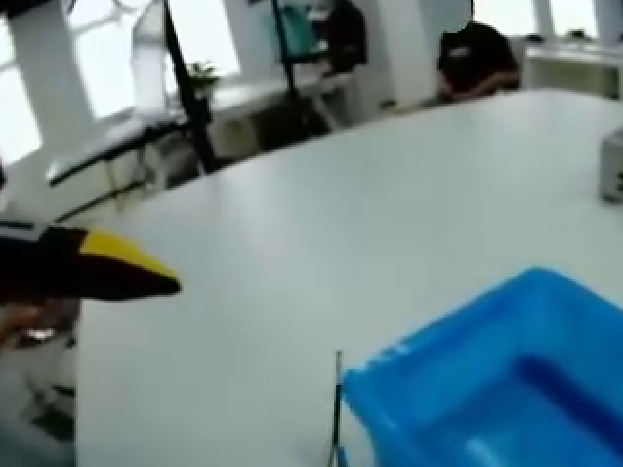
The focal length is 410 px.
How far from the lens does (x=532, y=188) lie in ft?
1.309

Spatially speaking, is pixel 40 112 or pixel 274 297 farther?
pixel 40 112

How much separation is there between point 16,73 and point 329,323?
4266mm

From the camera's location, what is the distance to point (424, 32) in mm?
3406

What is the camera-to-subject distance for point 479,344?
176 millimetres

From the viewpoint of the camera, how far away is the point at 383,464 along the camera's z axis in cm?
15.1

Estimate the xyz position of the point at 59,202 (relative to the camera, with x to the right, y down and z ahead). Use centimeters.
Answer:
(-248.3, -38.7, 355.4)

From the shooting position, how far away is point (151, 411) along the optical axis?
22.3 centimetres

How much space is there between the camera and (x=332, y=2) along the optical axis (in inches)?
88.45

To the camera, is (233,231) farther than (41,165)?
No

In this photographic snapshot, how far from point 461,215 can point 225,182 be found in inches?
15.06

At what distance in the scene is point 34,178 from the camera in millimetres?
3381

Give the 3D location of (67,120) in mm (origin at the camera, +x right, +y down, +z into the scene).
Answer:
(-2307, -1153, 3358)

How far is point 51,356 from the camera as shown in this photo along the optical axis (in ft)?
2.264

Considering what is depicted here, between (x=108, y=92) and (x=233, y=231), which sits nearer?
(x=233, y=231)

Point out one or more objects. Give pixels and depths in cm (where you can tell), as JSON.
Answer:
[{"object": "table", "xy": [477, 204], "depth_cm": 38.6}, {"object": "tweezers", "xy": [334, 436]}, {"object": "blue container", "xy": [477, 329], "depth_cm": 17.1}]

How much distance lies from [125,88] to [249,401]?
398.7 centimetres

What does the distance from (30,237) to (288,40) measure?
5.961ft
